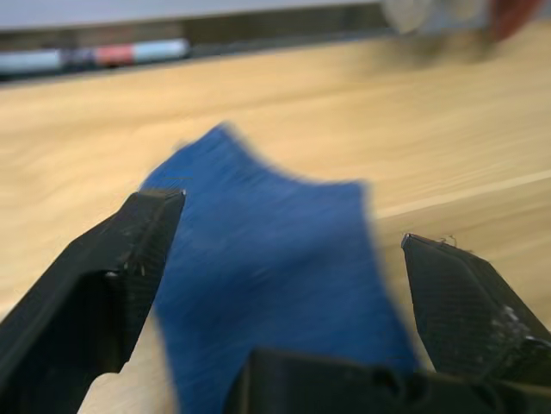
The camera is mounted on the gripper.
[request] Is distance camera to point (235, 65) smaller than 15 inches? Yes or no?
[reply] Yes
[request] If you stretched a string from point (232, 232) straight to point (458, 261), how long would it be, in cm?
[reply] ~9 centimeters
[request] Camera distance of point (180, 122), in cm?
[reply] ~19 centimeters
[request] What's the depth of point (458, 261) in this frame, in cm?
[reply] ~8 centimeters
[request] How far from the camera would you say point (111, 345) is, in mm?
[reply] ~66 millimeters
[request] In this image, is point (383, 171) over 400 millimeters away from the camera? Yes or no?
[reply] No
